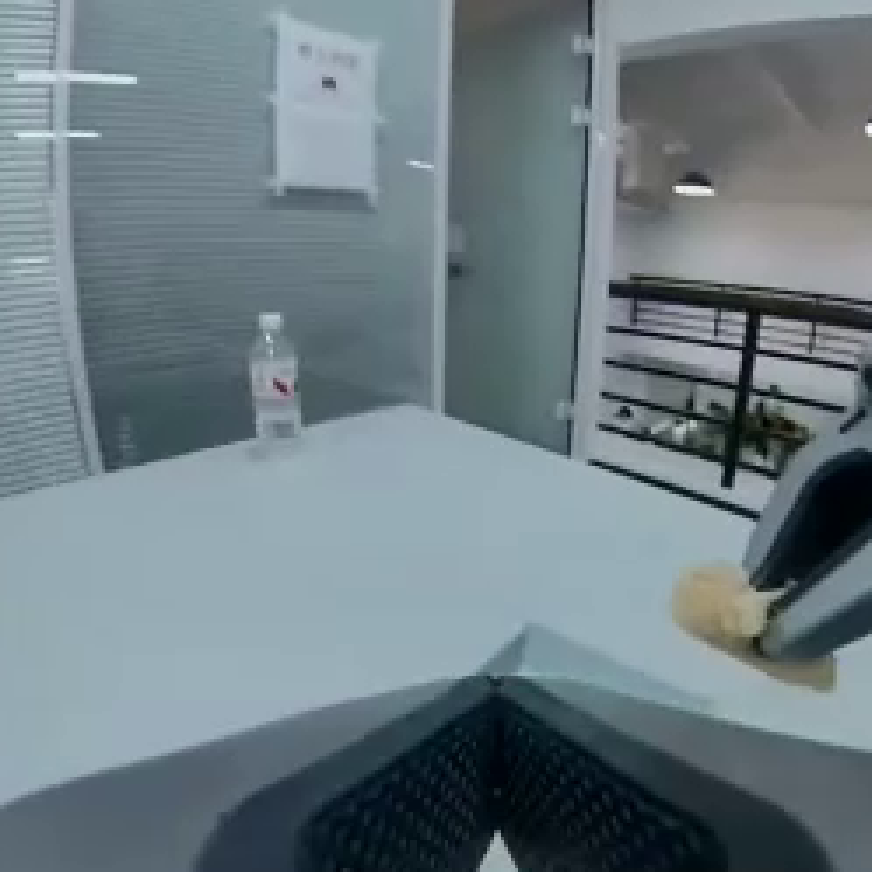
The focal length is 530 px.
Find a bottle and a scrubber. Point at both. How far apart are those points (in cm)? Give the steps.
Bottle: at (278, 376), depth ~ 71.7 cm
Scrubber: at (723, 614), depth ~ 19.1 cm
Gap across the image ~ 41.9 cm
Depth gap = 71.7 - 19.1 = 52.6 cm
Straight-line distance = sqrt(gap across the image**2 + depth gap**2) = sqrt(41.9**2 + 52.6**2) = 67.2 cm
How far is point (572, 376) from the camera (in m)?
2.394
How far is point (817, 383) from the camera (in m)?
2.213
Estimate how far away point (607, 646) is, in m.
0.391
